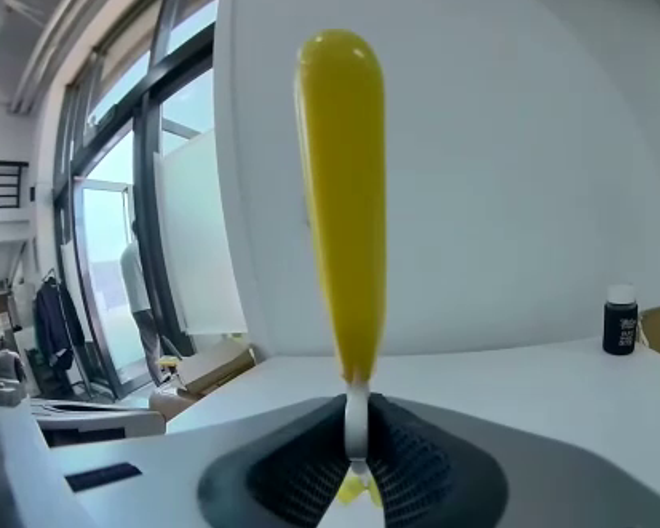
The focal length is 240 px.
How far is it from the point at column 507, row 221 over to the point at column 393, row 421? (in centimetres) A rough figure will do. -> 70cm
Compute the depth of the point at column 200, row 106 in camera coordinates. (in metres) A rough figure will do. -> 1.35m
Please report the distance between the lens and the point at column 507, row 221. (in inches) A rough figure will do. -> 22in
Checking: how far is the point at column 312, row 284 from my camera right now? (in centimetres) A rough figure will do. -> 81cm
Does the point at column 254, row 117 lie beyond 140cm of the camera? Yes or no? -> no
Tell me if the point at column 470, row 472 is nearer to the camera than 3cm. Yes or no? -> no
